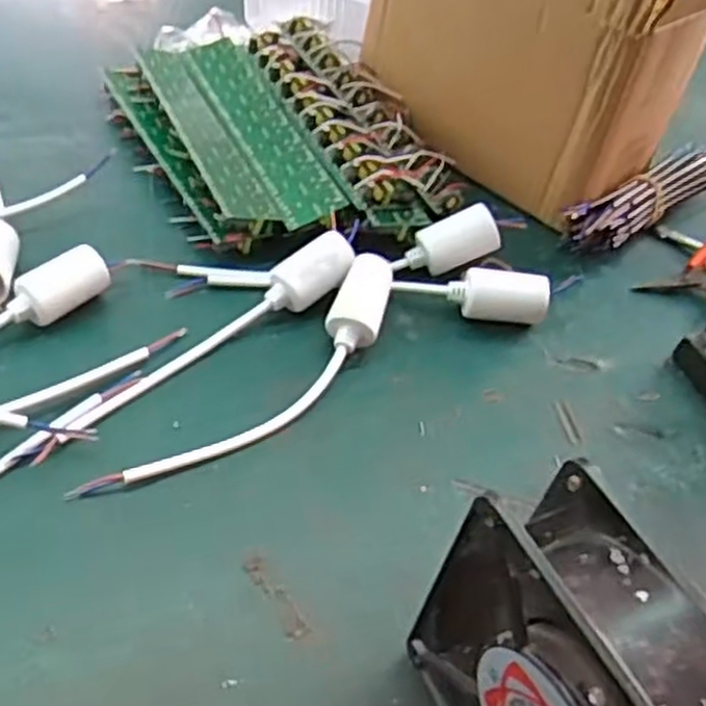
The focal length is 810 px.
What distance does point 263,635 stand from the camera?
1.086 ft

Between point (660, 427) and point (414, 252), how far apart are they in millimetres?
164

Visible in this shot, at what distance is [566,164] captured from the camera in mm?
509

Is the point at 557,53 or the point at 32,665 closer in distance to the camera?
the point at 32,665

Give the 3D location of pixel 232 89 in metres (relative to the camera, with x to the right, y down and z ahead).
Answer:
(-0.083, -0.180, 0.547)

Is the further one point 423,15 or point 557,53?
point 423,15

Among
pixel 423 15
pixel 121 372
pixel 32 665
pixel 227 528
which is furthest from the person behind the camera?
pixel 423 15

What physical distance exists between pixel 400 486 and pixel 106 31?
46.2 centimetres

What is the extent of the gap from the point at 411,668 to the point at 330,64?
40.4cm

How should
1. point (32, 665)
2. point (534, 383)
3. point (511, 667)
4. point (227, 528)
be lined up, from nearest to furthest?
point (511, 667) < point (32, 665) < point (227, 528) < point (534, 383)

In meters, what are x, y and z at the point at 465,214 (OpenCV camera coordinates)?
(0.065, -0.081, 0.481)

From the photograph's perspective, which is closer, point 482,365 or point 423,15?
point 482,365

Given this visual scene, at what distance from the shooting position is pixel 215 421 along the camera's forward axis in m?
0.396

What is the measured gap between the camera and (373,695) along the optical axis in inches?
12.70

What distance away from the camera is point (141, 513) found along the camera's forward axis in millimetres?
358

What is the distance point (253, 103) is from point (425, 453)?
0.272 metres

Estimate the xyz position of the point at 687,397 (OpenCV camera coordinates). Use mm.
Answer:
(179, 24, 456)

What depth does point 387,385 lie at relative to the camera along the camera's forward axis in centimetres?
43.3

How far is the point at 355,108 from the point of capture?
0.536 meters

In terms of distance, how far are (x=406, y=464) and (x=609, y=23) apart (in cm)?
25.9

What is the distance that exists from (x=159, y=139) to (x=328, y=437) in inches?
9.87

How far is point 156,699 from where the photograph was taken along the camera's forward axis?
0.306m

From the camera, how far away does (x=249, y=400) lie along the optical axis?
1.336 ft
